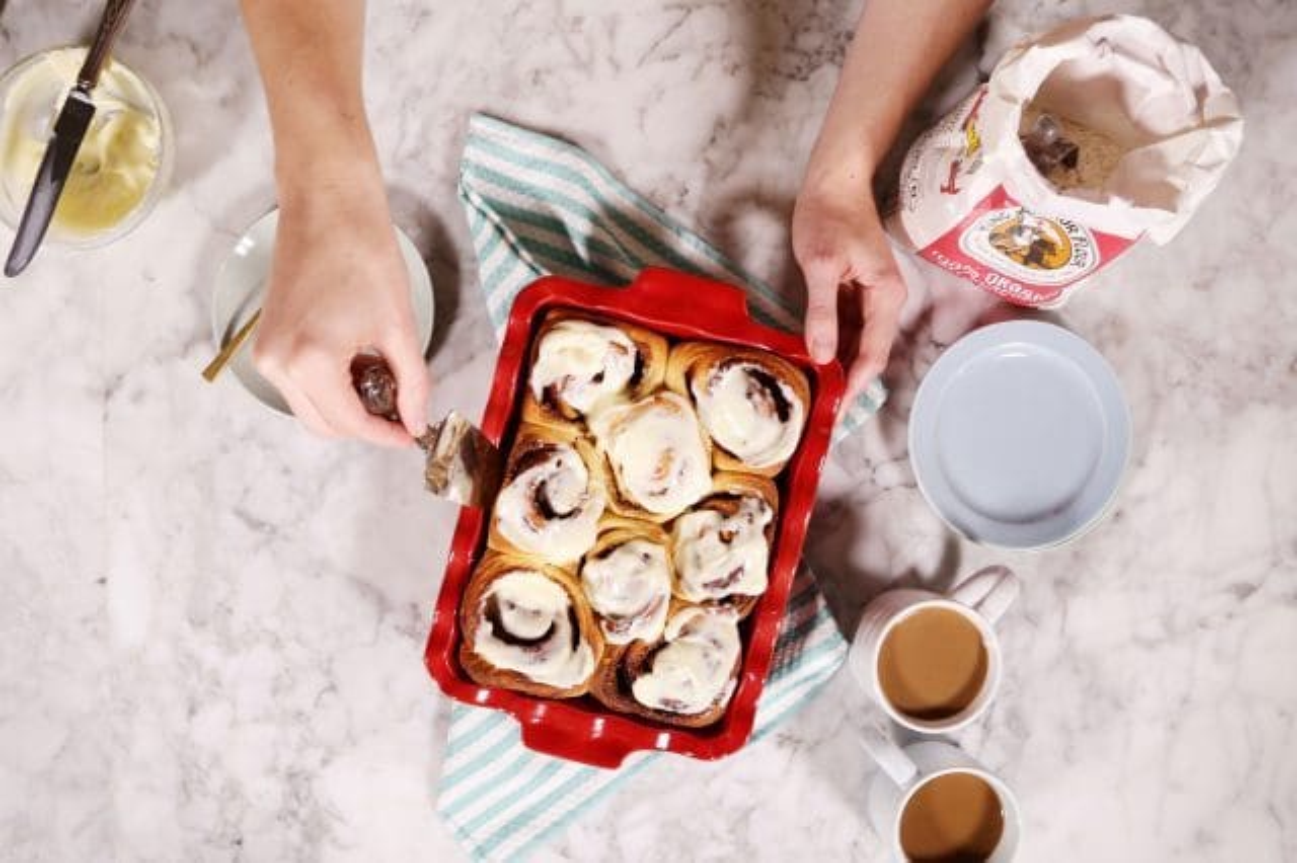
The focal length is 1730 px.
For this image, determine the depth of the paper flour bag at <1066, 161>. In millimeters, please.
Its depth is about 1155mm.
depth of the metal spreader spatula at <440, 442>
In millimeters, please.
Depth: 1104mm.
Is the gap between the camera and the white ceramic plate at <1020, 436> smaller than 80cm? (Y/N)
N
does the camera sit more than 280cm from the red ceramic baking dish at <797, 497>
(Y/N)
N
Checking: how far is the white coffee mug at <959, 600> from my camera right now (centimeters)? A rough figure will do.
Its depth is about 124cm.
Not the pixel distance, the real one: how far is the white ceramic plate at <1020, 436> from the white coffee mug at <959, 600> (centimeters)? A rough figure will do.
That's roughly 13cm.
